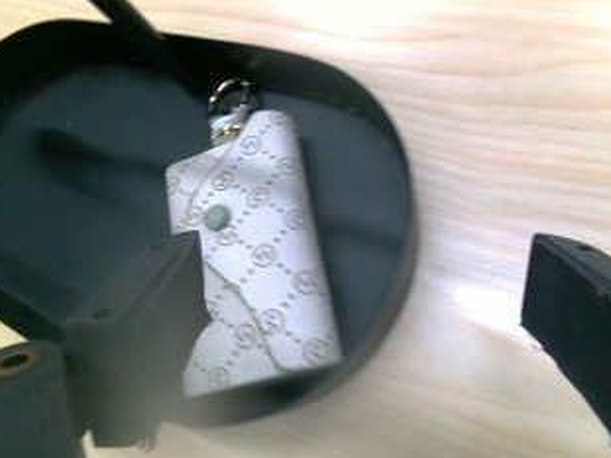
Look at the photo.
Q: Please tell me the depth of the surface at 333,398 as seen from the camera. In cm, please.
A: About 15.9 cm.
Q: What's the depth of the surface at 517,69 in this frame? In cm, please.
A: Roughly 17.8 cm from the viewpoint.
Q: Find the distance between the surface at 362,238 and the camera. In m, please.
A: About 0.173 m from the camera.
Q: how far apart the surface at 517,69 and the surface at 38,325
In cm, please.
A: 25.1 cm or so.
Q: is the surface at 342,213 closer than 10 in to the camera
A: yes
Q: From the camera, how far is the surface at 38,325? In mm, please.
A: Around 212 mm.
